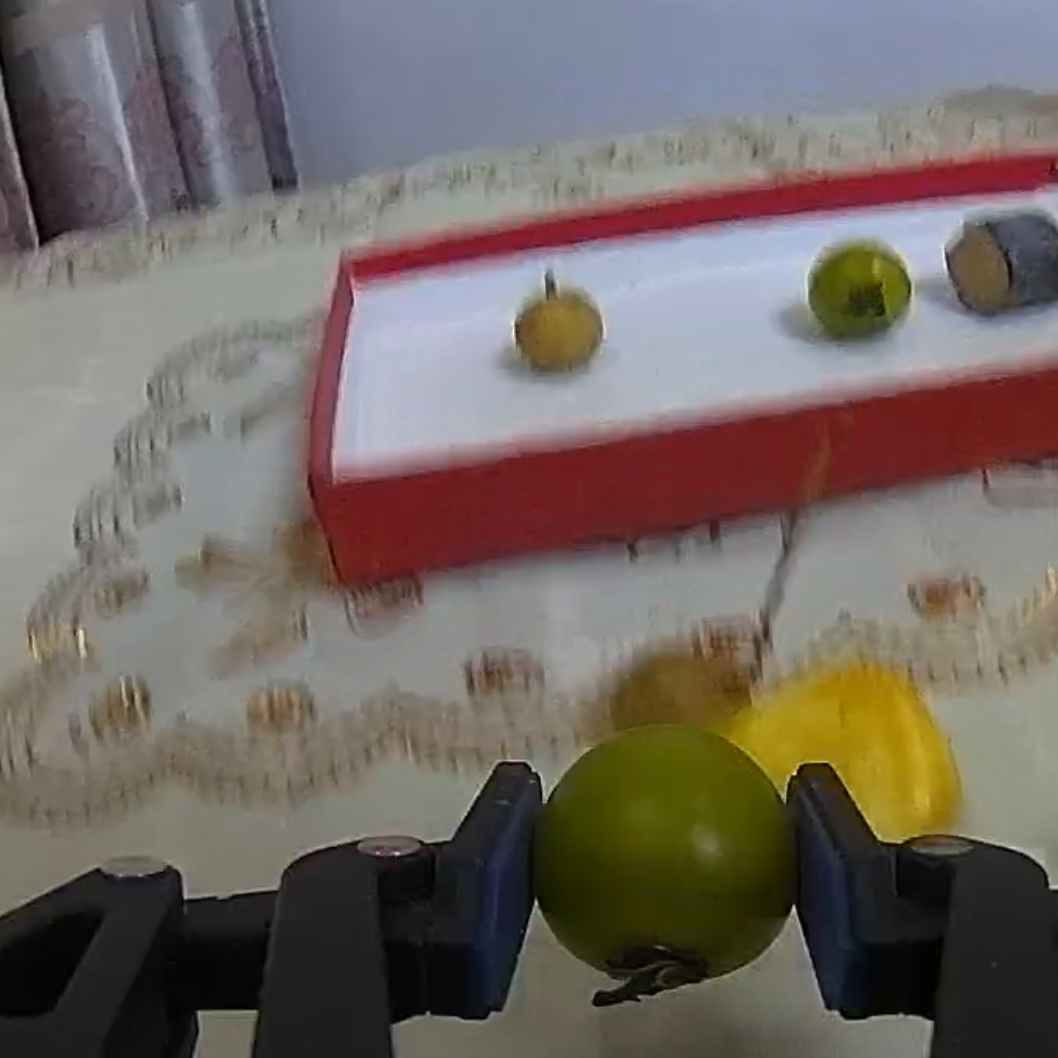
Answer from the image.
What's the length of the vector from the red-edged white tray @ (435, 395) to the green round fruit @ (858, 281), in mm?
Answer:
146 millimeters
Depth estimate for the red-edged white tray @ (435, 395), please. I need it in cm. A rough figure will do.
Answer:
39 centimeters
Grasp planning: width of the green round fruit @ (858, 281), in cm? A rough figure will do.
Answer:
3 centimeters
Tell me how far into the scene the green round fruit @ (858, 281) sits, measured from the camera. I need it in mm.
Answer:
376 millimeters
